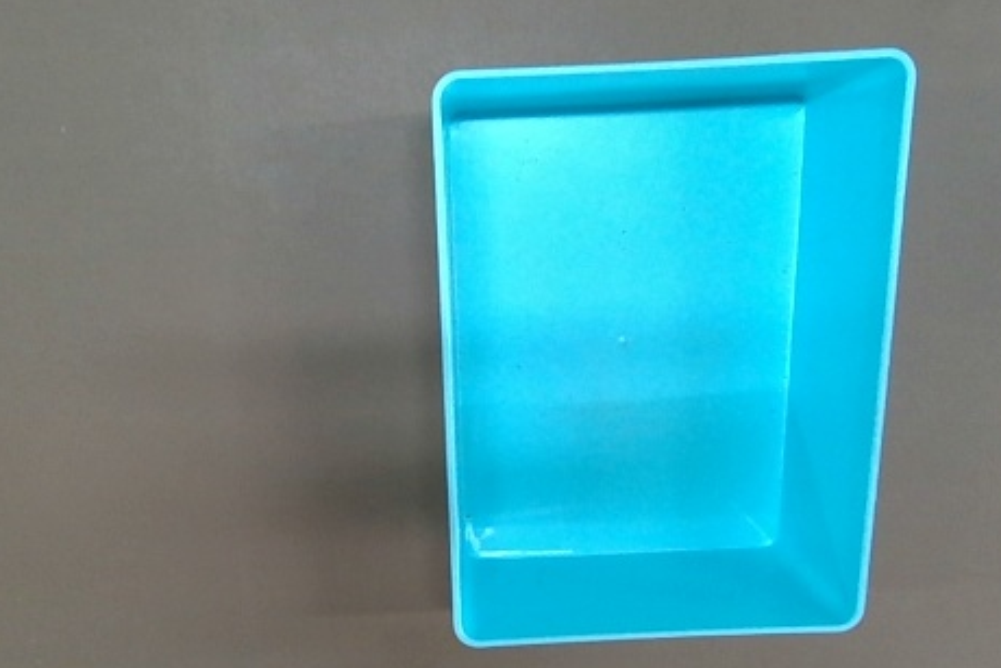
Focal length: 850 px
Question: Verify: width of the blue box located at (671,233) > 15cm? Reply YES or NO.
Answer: YES

